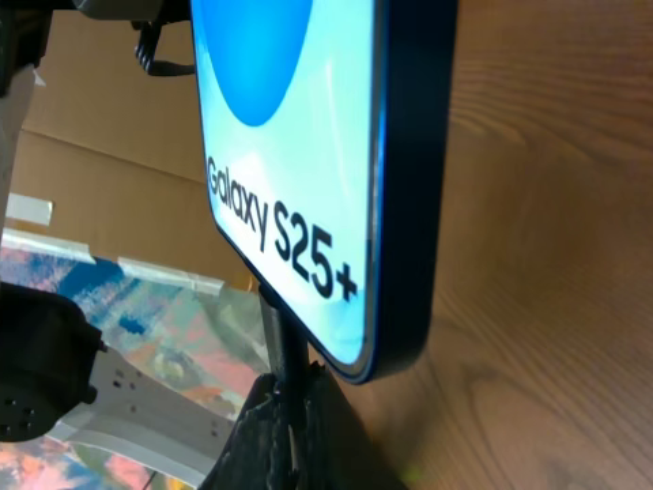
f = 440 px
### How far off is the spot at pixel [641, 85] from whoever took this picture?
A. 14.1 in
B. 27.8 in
A. 14.1 in

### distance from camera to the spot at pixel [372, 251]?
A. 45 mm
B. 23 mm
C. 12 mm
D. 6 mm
A. 45 mm

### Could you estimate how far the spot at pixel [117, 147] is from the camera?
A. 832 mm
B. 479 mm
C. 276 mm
A. 832 mm

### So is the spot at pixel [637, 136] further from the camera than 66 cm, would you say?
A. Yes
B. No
B. No

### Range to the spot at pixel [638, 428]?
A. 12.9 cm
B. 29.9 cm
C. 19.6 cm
B. 29.9 cm

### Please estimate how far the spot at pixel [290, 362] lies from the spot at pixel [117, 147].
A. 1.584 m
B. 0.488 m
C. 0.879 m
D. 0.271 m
C. 0.879 m

